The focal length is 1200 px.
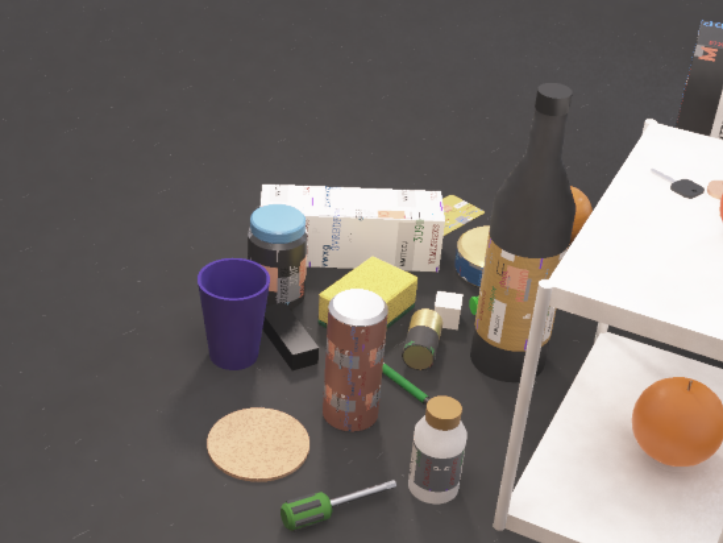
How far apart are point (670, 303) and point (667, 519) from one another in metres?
0.25

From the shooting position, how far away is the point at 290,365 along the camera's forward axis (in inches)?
46.85

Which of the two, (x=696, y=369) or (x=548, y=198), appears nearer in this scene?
(x=548, y=198)

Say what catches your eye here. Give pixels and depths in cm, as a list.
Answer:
- screwdriver (321,506): 101.1 cm
- coaster (258,444): 109.3 cm
- bottle (437,452): 101.7 cm
- block (290,336): 120.0 cm

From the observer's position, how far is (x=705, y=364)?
3.974 ft

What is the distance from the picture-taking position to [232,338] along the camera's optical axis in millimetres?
1154

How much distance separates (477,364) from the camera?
1.21 meters

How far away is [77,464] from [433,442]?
0.32m

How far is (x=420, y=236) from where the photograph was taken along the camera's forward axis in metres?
1.32

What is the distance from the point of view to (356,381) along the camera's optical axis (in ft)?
3.54

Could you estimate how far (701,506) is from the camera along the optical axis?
3.437 feet

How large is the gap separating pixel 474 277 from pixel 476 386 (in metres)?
0.17

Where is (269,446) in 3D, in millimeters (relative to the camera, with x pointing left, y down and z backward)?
(85, 161, -1093)

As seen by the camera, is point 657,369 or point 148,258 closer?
point 657,369

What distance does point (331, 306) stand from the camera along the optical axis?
1061 millimetres

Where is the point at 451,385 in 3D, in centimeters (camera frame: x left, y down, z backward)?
(-8.9, 11.3, -118.7)

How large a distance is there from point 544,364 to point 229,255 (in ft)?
1.24

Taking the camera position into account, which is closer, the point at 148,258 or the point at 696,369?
the point at 696,369
